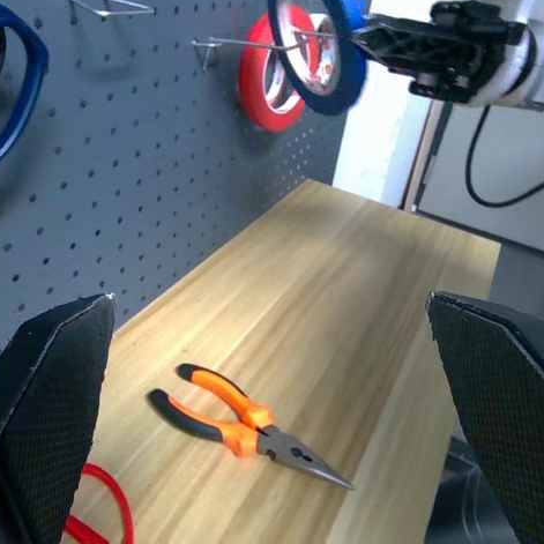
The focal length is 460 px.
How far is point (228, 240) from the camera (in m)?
0.549
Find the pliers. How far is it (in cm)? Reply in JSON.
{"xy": [252, 437], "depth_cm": 33.3}
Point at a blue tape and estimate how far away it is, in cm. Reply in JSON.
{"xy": [342, 96], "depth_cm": 34.2}
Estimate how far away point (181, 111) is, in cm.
37.4
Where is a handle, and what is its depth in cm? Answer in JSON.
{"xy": [255, 414], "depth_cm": 34.6}
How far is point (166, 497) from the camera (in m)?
0.307
